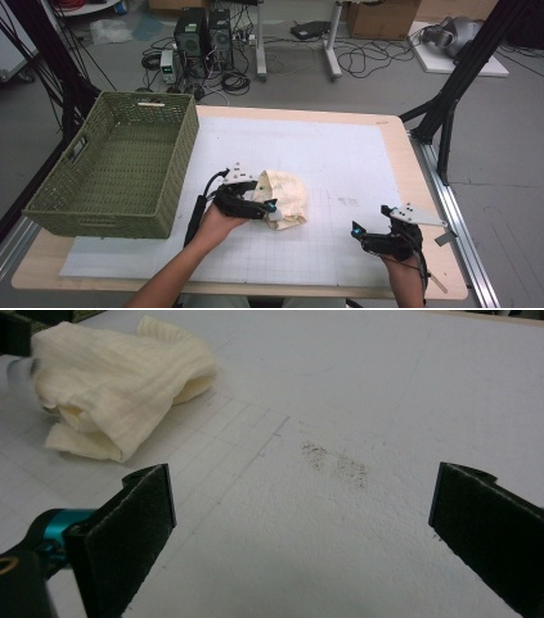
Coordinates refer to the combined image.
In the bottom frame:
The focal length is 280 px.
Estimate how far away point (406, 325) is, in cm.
32.9
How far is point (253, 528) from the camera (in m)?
0.164
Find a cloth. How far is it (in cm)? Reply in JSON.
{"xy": [122, 380], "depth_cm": 18.3}
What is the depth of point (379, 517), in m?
0.163
